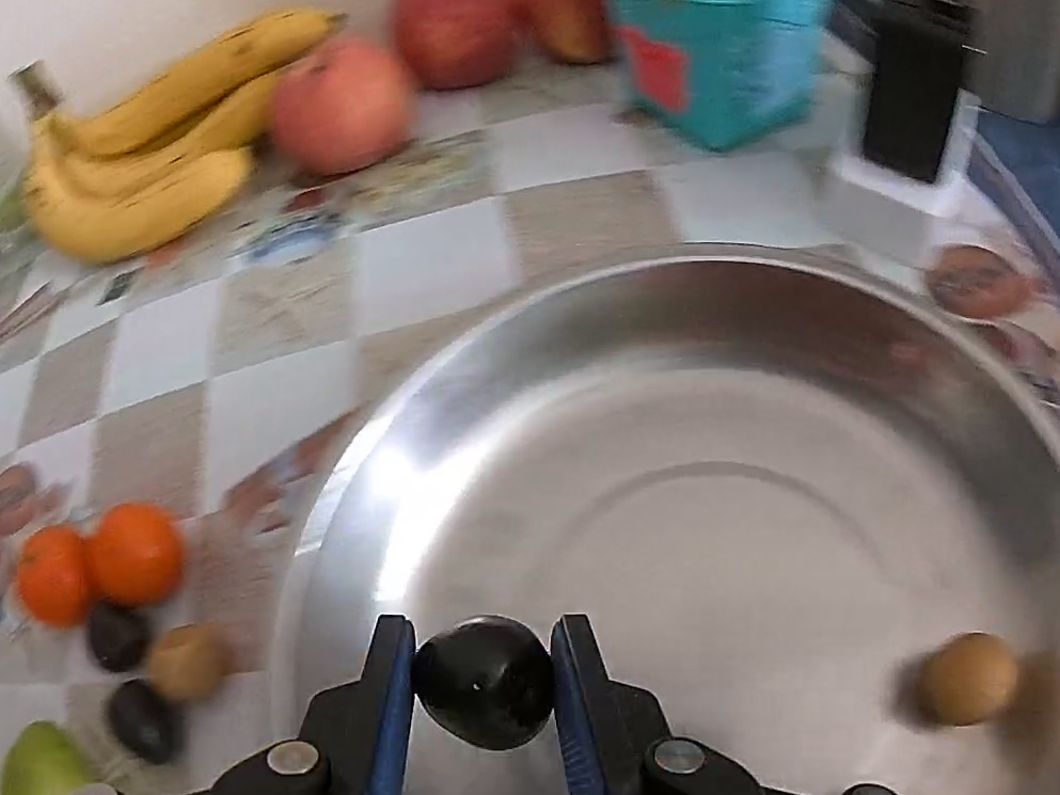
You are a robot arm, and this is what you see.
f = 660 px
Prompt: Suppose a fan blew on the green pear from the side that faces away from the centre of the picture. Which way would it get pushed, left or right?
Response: Right.

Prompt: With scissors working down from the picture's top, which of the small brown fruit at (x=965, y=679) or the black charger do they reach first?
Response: The black charger.

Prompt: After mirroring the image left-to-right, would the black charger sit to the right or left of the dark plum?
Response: Left.

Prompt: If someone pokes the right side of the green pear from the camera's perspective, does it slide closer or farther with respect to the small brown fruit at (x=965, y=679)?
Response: Farther.

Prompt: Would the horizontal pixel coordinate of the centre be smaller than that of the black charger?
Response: Yes.

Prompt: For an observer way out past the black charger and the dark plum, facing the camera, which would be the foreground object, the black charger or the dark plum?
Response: The black charger.

